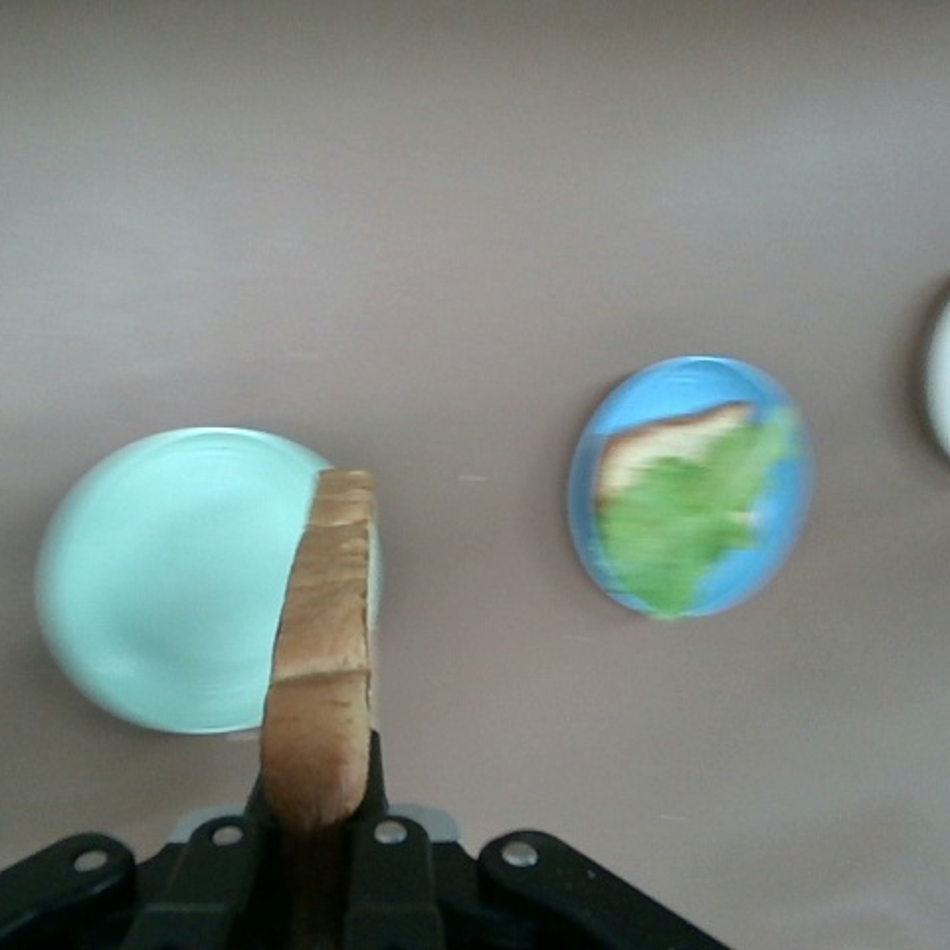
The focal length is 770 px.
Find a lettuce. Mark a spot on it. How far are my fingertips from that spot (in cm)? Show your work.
Where the fingertips would meet: pixel (324, 773), depth ≈ 16.4 cm
Lettuce: pixel (667, 529), depth ≈ 54.9 cm
Forward = object depth − fingertip depth = 54.9 − 16.4 = 38.5 cm
Right of the fingertips ≈ 22.2 cm
Down from the fingertips ≈ -2.9 cm
Straight-line distance = √(forward² + right² + down²) = √(38.5² + 22.2² + (-2.9)²) = 44.5 cm
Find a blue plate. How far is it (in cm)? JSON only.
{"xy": [689, 384], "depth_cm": 57.8}
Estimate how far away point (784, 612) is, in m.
0.643
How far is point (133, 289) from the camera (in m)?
0.467
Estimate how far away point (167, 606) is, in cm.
49.1
